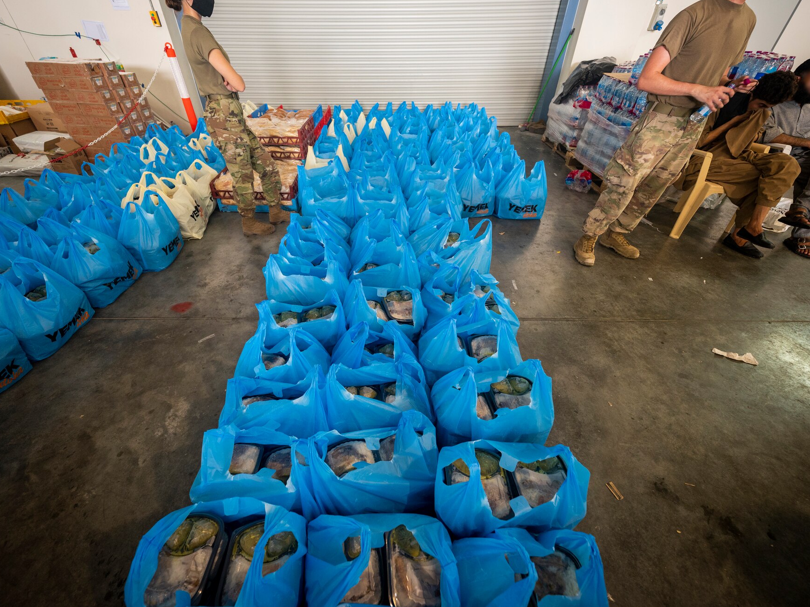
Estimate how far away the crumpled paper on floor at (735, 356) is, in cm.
217.6
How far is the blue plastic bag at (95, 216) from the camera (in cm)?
254.1
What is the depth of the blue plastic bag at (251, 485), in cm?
108.8
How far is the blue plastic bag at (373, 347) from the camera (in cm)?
149.2
